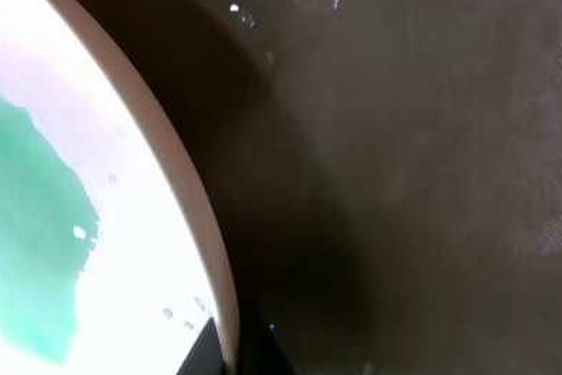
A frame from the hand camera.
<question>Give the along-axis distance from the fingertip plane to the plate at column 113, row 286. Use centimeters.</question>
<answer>1.8</answer>
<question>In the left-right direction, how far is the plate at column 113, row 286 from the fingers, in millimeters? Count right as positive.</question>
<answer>-30</answer>
